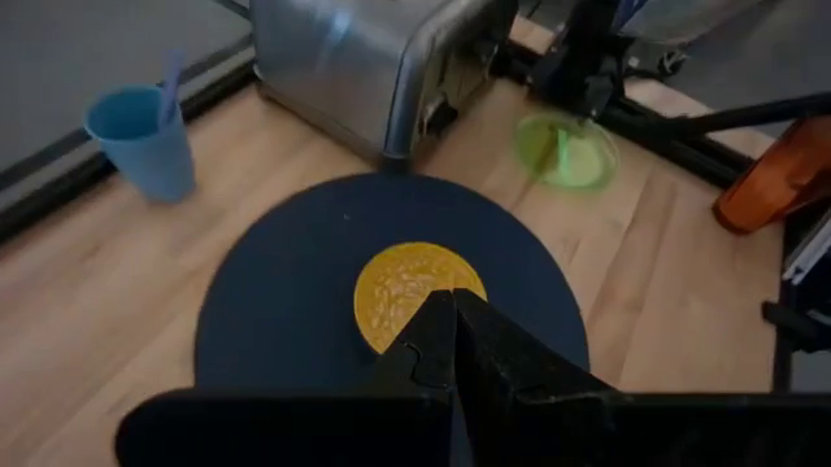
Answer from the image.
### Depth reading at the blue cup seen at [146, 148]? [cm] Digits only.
37.8

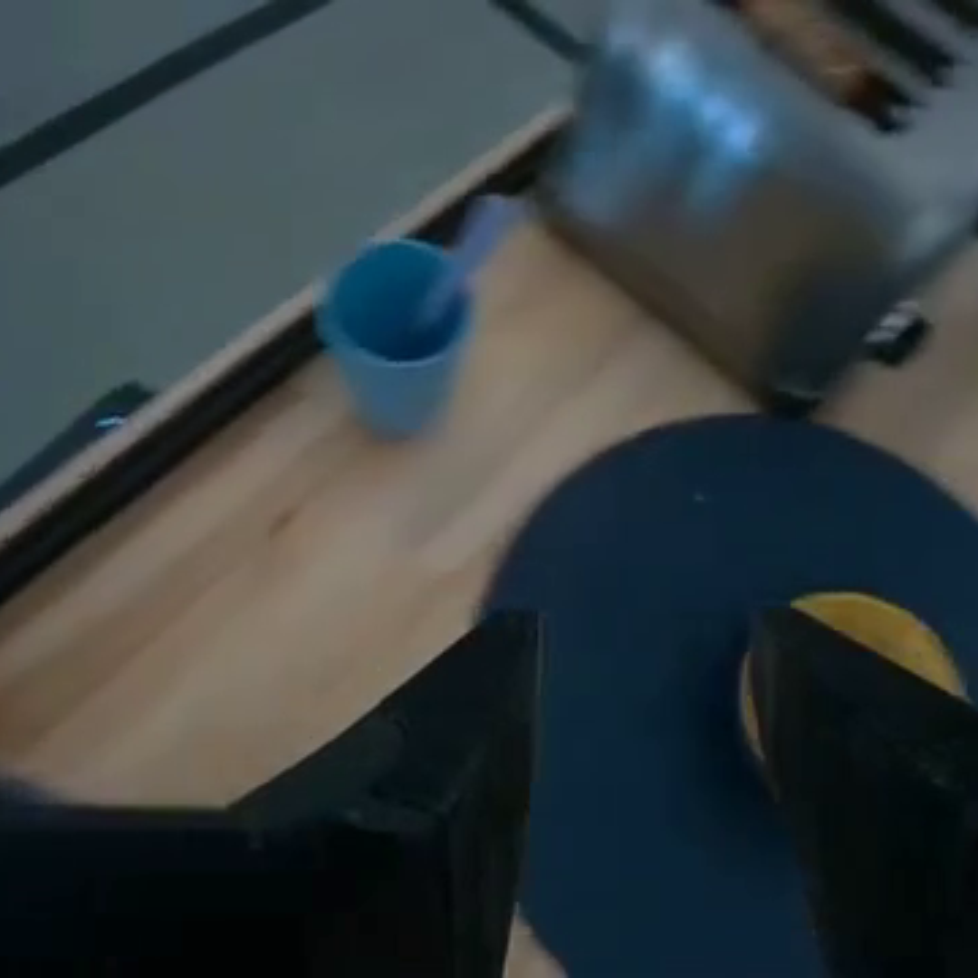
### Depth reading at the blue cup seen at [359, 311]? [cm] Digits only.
47.9

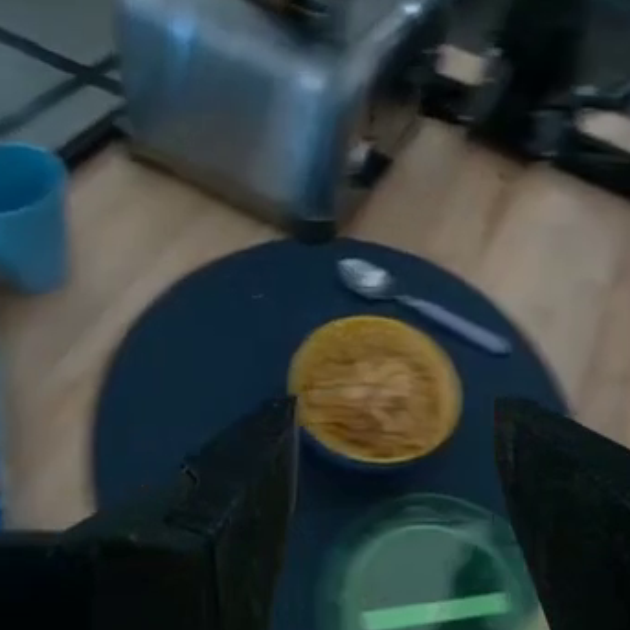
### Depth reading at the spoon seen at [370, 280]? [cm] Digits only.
54.8

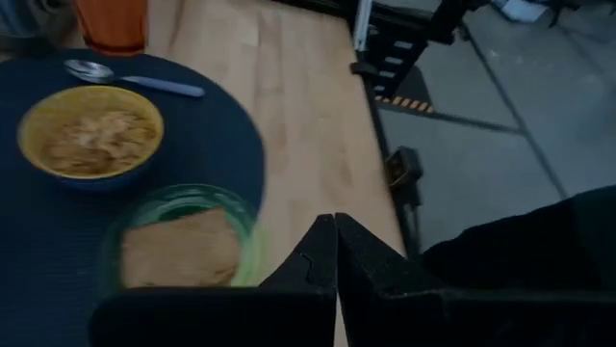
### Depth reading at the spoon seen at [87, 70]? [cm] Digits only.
40.2

